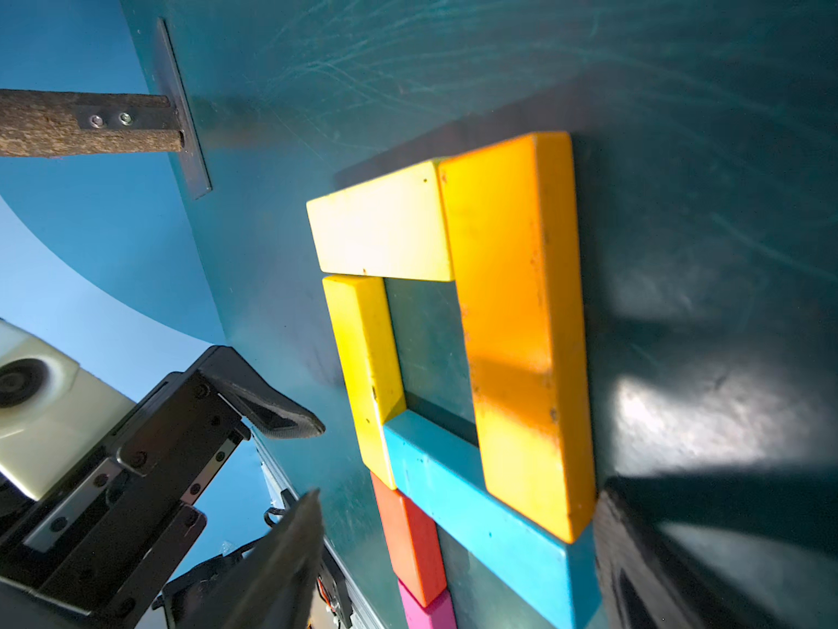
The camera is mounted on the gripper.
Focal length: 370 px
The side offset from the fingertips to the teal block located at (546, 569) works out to 2.4 cm right.
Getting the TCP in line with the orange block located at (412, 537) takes 1.8 cm left and 7.0 cm down.
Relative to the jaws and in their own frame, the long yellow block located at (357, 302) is 3.6 cm left, 2.9 cm up and 6.6 cm forward.
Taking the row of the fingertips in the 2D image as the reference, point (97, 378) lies above it.
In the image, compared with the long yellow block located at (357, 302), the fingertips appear lower.
